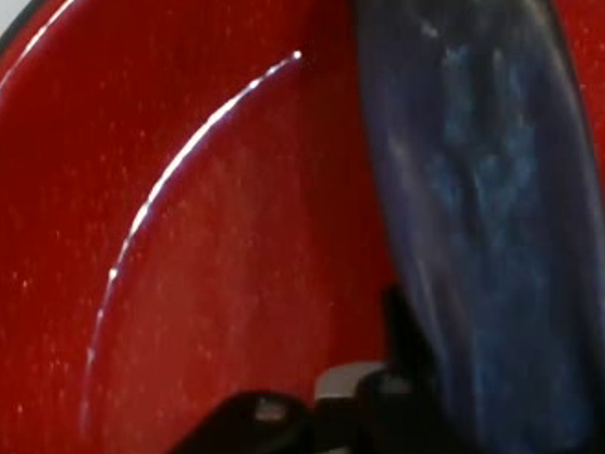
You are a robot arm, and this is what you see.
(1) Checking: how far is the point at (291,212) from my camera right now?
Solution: 9.0 inches
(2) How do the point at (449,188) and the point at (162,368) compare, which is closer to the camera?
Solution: The point at (449,188)
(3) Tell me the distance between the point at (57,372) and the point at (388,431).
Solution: 4.4 inches
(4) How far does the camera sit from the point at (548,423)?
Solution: 6.2 inches
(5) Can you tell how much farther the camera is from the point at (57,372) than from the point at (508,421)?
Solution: 2.3 inches
